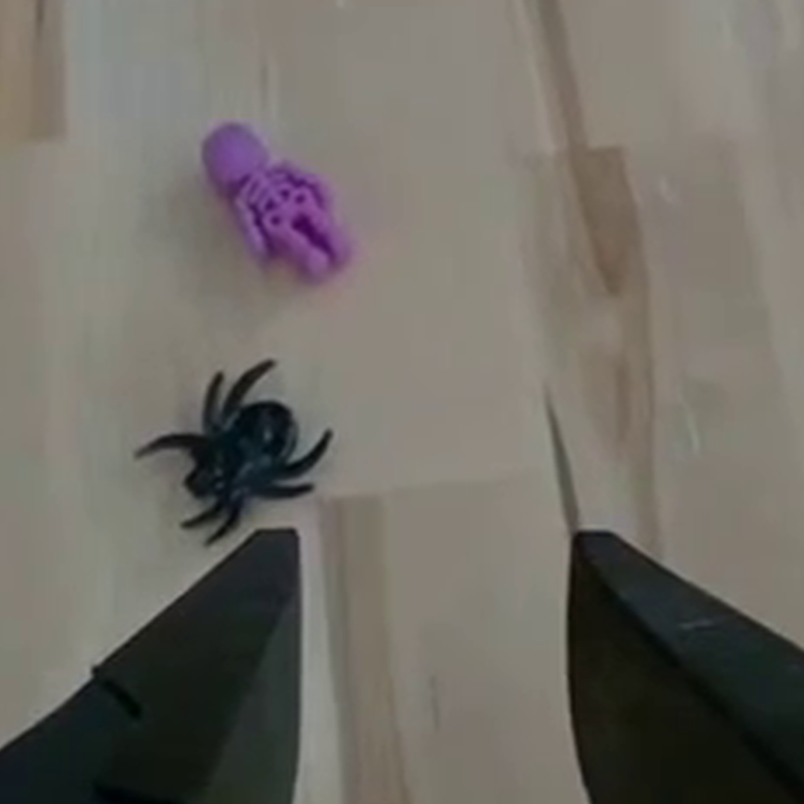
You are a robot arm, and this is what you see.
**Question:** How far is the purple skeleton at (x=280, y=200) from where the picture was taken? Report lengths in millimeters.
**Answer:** 211 millimeters

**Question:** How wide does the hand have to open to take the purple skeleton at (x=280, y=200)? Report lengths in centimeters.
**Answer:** 1.8 centimeters

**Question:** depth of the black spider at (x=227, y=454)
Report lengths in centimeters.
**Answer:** 20.5 centimeters

